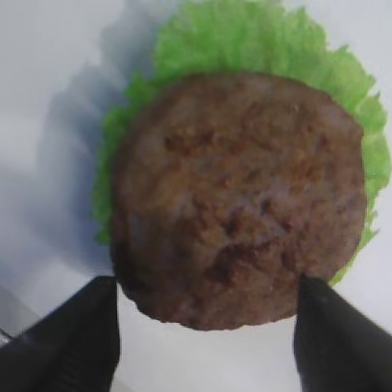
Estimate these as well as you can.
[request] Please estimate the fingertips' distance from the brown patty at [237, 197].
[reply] ~40mm.
